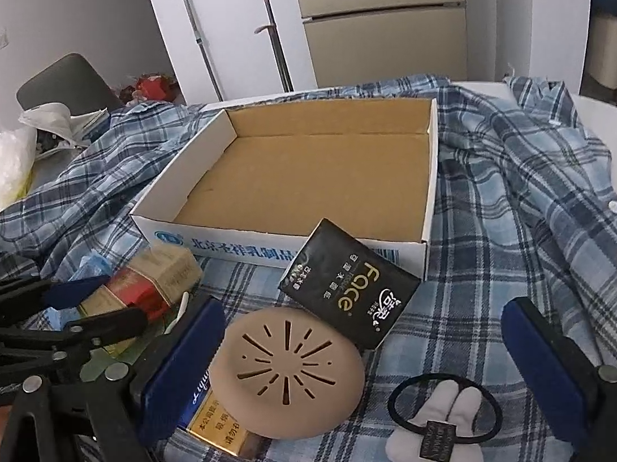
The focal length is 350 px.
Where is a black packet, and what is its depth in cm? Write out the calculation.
Position in the image: (356, 291)
Edge pixels: (297, 254), (397, 319)
Size in the image = sqrt((397 - 297)**2 + (319 - 254)**2) = 119 px
Actual size ~ 6.3 cm
Distance from the camera = focal length * actual size / size in the image = 350 * 6.3 / 119 = 18.5 cm
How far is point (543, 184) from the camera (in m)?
0.217
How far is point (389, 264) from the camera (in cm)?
18.1
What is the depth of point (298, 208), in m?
0.291
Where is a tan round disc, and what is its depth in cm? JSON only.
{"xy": [290, 377], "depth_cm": 15.5}
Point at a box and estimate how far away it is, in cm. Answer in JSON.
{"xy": [253, 183], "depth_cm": 32.6}
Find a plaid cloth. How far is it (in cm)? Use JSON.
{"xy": [523, 217], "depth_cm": 24.2}
